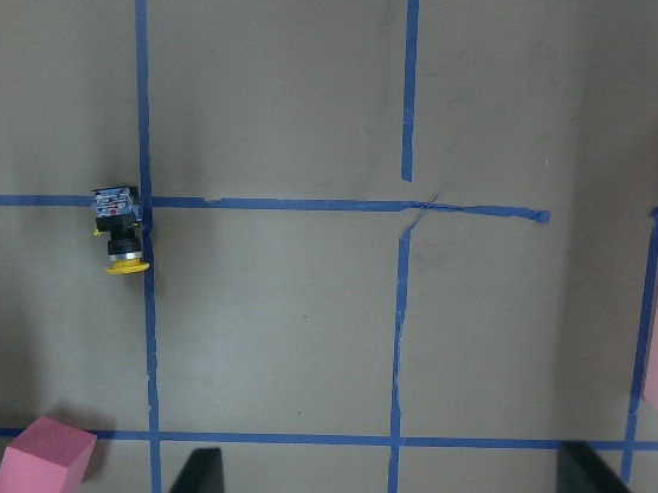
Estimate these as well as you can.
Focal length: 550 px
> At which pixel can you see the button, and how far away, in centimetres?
[118, 228], 49.3 cm
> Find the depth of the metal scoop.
metal scoop not found
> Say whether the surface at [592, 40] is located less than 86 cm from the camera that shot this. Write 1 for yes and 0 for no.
1
